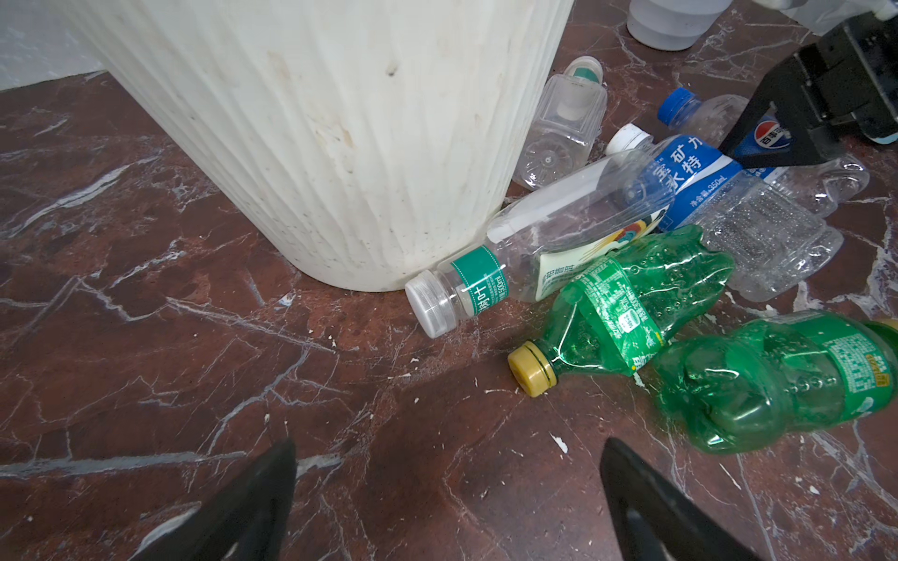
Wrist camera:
If this picture were projected onto a screen, which side would the green bottle @ column 656, row 283 be on for the audience in front: right or left?
right
After a horizontal flip of this photo, the gripper would be on which side of the green bottle @ column 656, row 283: right or left?
right
